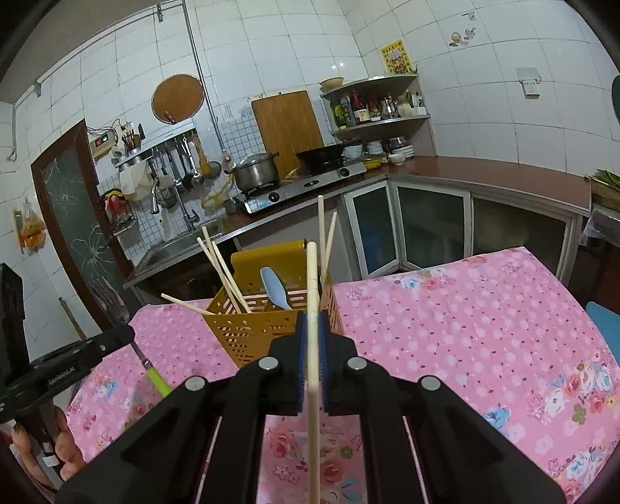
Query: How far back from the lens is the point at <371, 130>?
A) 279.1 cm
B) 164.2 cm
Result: B
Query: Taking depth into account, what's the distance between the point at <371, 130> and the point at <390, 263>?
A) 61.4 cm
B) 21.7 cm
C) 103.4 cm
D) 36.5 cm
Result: C
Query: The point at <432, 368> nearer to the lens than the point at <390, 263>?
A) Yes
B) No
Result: A
